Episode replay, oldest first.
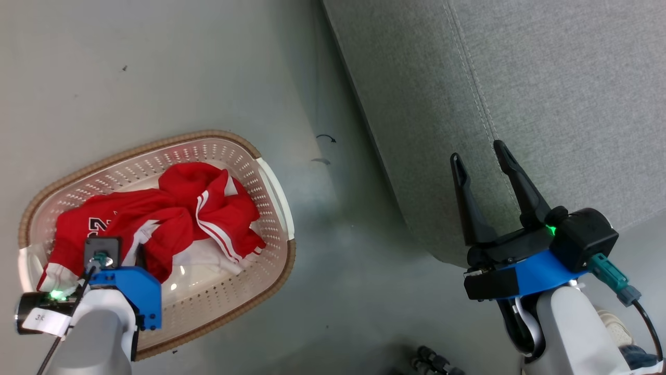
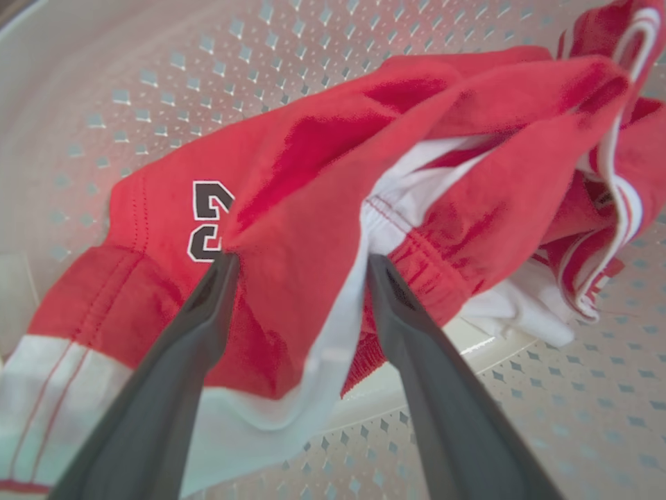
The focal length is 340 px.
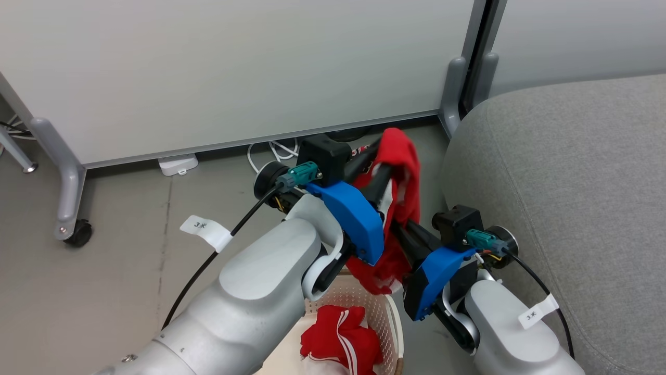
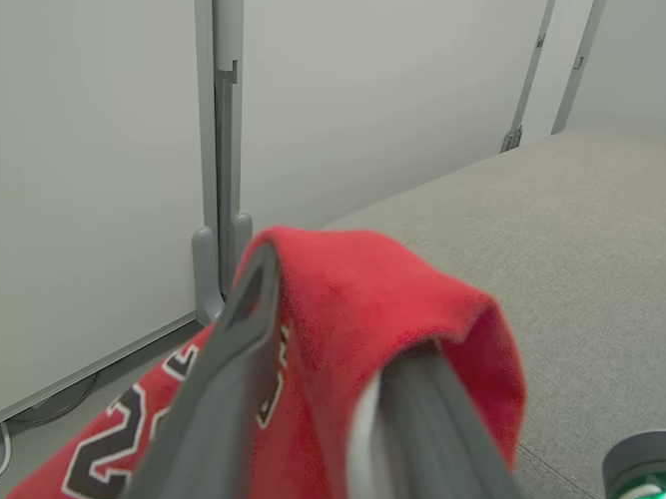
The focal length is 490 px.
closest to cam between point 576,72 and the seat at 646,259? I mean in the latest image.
The seat at 646,259.

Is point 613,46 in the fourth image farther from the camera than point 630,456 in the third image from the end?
Yep.

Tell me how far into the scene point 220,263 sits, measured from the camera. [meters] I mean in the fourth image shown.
0.869 m.

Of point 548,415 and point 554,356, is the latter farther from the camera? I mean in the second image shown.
Yep.

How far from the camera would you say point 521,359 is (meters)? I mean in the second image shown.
0.211 m.

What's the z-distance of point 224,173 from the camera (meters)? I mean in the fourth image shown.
0.781 m.

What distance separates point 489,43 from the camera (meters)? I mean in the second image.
0.183 m.

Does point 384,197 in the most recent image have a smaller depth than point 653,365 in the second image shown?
Nope.

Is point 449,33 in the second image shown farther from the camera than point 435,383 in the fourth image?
Yep.

